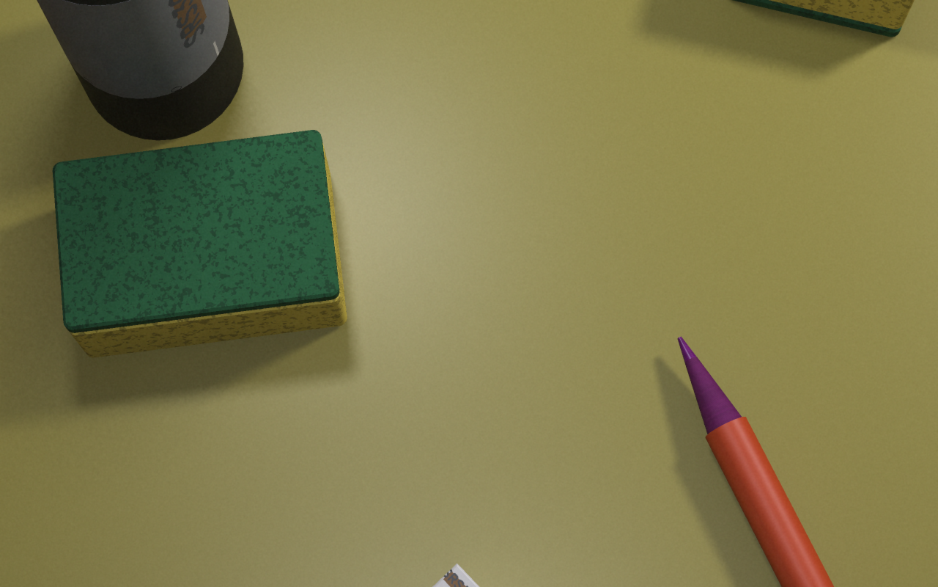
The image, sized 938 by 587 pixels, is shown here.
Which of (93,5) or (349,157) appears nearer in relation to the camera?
(93,5)

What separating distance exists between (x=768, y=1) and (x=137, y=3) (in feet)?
0.797

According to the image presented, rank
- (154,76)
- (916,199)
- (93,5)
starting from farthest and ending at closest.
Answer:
(916,199) → (154,76) → (93,5)

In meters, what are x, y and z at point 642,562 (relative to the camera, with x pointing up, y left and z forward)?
(-0.092, -0.059, 0.667)

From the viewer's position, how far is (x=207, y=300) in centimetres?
65.6

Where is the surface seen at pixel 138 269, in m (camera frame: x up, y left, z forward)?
(0.008, 0.112, 0.659)

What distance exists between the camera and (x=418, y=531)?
67.2cm

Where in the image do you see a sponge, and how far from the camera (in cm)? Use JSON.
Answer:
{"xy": [198, 243], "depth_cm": 66.2}

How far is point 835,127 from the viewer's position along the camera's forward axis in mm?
712

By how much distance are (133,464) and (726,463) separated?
20.6 cm

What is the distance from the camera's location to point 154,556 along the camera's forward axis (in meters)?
0.671

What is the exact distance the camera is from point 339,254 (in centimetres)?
69.7

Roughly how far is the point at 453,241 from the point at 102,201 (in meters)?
0.126

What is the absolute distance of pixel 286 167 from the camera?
66.9cm

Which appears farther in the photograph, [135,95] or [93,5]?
[135,95]

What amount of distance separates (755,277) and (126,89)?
0.759 feet

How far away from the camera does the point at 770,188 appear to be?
706 millimetres

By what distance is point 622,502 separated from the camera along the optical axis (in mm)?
674
